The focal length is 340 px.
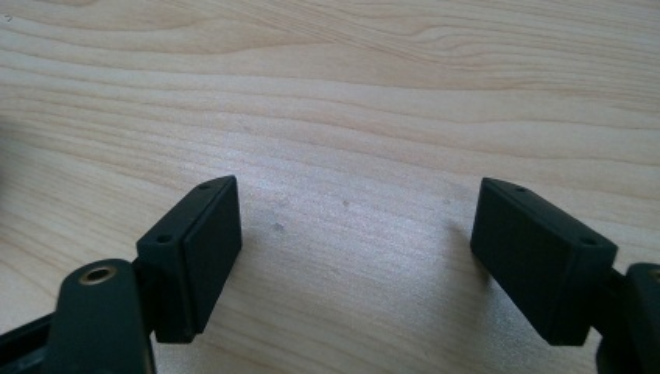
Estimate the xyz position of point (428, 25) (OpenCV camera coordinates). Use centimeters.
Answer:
(4.6, -7.4, 15.3)

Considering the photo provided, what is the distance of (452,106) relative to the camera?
0.132m

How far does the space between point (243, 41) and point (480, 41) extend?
0.105 m

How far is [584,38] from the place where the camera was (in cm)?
15.2

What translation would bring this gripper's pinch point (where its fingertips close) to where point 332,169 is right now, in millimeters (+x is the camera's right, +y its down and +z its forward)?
(-8, -15, 6)

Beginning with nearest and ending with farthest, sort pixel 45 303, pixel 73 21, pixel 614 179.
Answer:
pixel 45 303
pixel 614 179
pixel 73 21

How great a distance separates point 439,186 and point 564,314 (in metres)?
0.058

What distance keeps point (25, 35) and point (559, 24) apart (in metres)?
0.241

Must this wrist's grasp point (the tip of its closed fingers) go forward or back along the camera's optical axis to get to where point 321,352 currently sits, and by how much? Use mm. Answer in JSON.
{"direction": "back", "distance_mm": 21}

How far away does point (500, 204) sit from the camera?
0.082 metres

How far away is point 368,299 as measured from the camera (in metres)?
0.099

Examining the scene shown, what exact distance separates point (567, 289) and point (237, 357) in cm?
8.0

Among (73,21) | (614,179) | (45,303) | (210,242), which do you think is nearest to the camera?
(210,242)

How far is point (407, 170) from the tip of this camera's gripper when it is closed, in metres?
0.024

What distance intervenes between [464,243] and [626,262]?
5.1 cm

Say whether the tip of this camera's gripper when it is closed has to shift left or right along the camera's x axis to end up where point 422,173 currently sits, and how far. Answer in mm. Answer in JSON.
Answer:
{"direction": "right", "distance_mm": 24}

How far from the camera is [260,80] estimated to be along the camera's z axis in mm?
136

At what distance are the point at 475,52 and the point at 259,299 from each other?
0.133 metres

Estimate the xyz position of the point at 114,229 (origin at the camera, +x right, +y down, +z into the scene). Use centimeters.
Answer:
(-6.8, 1.3, 10.7)

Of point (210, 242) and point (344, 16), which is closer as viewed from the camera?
point (210, 242)

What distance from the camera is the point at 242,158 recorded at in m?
0.120

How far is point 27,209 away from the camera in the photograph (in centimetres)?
10.9

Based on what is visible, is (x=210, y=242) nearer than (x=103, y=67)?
Yes

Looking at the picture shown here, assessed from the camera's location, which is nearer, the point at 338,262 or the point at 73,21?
the point at 338,262

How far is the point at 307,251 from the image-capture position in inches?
4.14

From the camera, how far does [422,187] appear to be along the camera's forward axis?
116mm

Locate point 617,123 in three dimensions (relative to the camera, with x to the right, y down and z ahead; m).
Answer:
(0.112, -0.025, 0.131)
